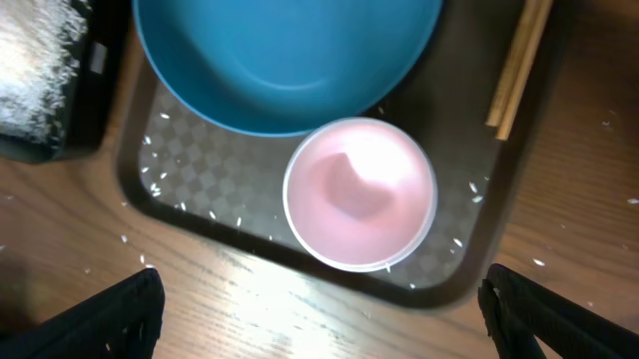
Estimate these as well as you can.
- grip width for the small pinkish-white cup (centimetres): 8
